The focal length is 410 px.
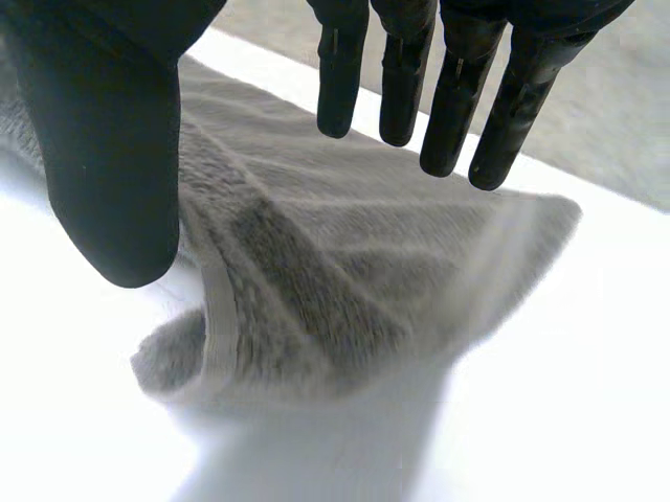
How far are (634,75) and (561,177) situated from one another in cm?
14.3

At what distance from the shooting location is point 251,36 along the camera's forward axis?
733mm

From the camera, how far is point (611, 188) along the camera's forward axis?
1.836 ft

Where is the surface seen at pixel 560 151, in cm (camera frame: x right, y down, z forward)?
(32.1, -13.5, 57.3)

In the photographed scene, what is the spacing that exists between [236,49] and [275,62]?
0.238 feet

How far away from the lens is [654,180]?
0.534 m

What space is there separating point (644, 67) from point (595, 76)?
5.0 centimetres

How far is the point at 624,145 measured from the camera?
1.755 feet

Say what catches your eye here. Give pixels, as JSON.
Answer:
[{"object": "towel", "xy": [345, 283]}]

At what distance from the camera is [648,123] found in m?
0.514

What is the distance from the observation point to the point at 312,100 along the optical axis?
611 mm

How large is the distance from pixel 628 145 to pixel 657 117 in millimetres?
42

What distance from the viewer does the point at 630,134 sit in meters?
0.527

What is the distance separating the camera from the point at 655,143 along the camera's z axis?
20.39 inches

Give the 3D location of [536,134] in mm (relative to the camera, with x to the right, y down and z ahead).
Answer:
(289, -160, 578)
